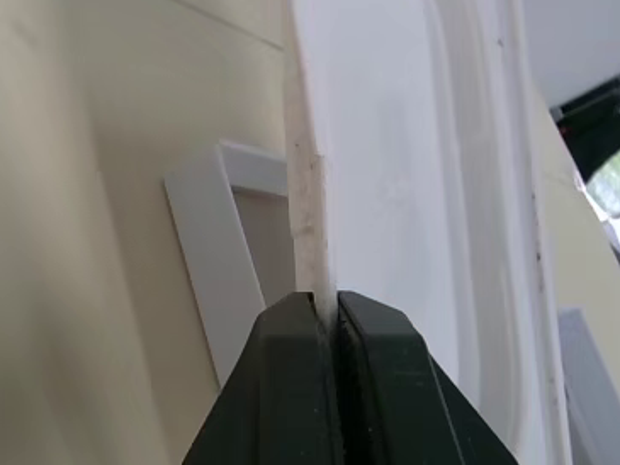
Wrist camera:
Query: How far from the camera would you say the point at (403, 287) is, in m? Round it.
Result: 0.15 m from the camera.
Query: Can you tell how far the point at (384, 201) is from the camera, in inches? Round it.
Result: Its depth is about 6 in.
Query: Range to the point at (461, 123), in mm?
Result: The depth is 177 mm.
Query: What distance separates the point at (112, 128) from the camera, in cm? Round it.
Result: Its depth is about 19 cm.
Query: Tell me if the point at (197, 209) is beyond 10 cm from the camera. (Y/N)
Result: Y
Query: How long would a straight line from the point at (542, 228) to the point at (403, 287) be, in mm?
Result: Straight line: 55 mm.
